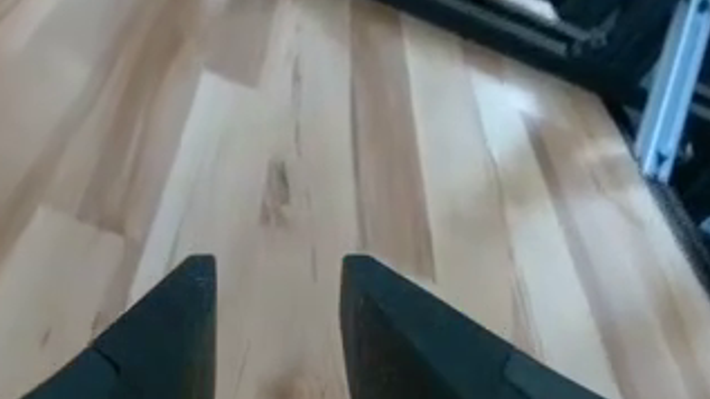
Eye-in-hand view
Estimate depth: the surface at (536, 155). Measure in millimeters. 500mm.
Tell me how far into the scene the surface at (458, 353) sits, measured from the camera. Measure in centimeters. 7.8cm.
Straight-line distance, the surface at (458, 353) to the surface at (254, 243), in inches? 9.3in.
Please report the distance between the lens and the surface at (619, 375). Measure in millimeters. 363mm.
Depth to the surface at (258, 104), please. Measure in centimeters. 39.0cm.
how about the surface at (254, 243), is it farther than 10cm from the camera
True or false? True.
